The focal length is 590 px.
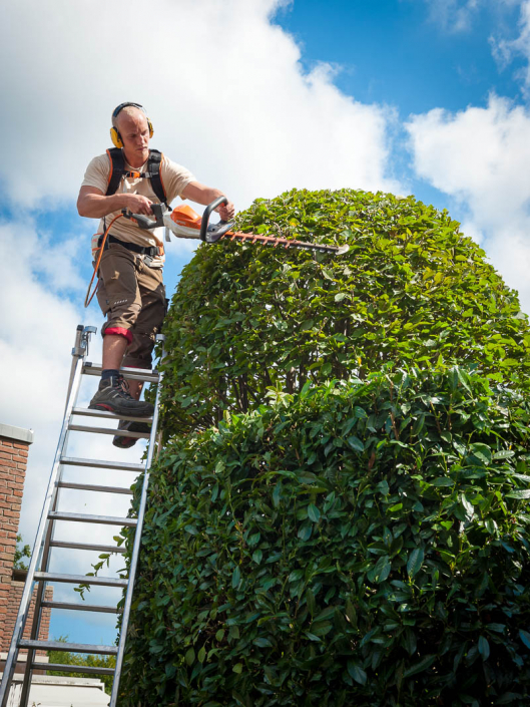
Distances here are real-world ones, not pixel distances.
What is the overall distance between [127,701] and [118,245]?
3.19 metres

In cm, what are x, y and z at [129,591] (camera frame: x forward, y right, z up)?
(347, -80, -140)

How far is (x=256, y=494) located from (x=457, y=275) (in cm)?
215

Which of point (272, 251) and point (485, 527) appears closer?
point (485, 527)

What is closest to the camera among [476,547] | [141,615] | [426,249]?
[476,547]

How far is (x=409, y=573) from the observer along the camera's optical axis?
7.75 ft

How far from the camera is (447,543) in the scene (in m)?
2.40

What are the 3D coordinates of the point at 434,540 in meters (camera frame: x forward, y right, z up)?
(2.42, 0.70, -0.77)

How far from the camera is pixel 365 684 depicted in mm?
2377

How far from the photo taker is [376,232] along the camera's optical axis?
4086mm

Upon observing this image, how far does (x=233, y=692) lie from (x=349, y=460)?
1.17m

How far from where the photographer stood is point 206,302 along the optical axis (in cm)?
418

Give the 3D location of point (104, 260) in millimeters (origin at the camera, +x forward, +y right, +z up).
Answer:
(4699, -1281, 744)

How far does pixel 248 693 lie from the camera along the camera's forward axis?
267cm

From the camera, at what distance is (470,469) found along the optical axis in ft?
8.04

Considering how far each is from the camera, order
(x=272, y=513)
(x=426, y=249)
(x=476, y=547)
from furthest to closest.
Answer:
1. (x=426, y=249)
2. (x=272, y=513)
3. (x=476, y=547)

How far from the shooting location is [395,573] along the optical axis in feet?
8.16

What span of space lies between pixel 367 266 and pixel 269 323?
2.48 ft

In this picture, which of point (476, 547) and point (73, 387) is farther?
point (73, 387)

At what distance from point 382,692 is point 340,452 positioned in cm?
99

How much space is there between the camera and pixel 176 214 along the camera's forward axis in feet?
14.6

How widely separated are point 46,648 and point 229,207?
315 cm

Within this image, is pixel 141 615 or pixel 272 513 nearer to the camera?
pixel 272 513
